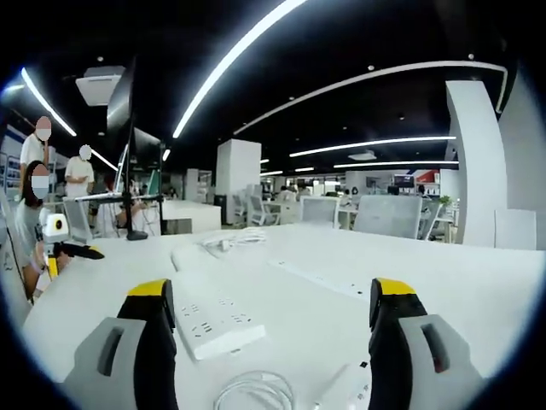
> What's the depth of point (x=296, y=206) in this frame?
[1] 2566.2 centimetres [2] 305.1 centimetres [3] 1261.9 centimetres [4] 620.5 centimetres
2
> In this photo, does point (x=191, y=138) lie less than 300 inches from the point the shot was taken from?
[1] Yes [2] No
1
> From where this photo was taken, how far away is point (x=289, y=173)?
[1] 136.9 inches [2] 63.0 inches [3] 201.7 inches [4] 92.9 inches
3
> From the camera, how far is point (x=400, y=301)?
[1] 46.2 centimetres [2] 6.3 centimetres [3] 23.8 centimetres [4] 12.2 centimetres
2
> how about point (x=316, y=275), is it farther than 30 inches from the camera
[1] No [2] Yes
1
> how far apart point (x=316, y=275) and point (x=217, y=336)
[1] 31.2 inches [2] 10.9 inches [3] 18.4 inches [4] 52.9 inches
2
